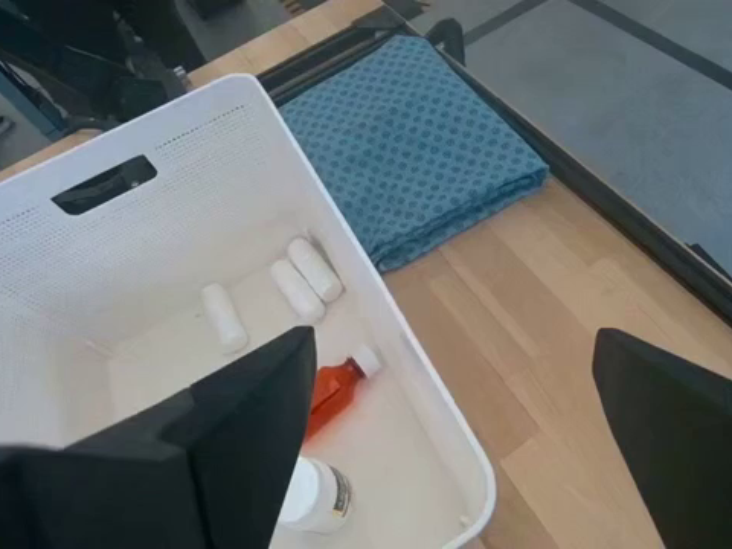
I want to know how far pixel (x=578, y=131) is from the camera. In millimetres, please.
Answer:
1737
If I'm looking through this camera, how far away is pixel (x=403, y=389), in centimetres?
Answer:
45.7
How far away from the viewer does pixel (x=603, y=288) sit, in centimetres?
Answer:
47.3
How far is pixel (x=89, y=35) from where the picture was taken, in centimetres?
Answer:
58.0
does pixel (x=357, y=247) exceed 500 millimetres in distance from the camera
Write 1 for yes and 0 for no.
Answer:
0
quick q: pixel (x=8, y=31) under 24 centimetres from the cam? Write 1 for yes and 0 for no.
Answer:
0
